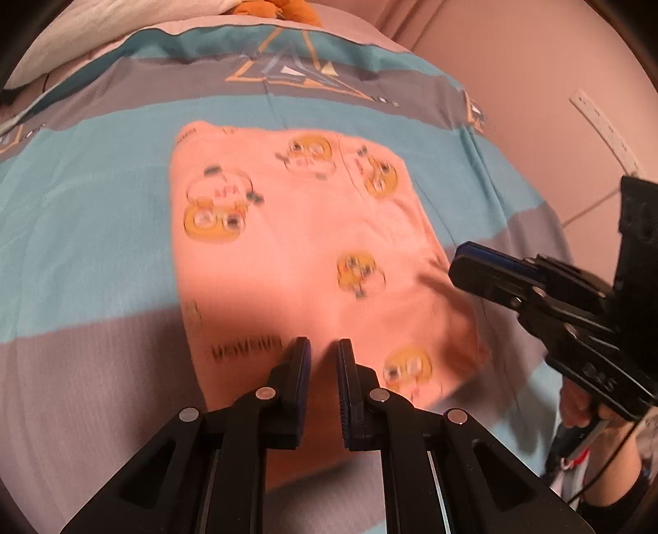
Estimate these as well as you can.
Query: I want to know how far the spot at x=158, y=97 is from the camera. Use inches. Answer in a sentence.
Result: From the viewpoint of this photo, the spot at x=158, y=97 is 7.3 inches away.
Query: Please compute the straight-line distance between the spot at x=442, y=163 and the spot at x=158, y=97. Use inches. Reply in plain English.
Result: Straight-line distance, the spot at x=442, y=163 to the spot at x=158, y=97: 15.2 inches.
Query: I'd like to know the distance between the spot at x=128, y=189 and the spot at x=200, y=208. Use inches. Answer in a sentence.
Result: The spot at x=200, y=208 lies at a distance from the spot at x=128, y=189 of about 3.3 inches.
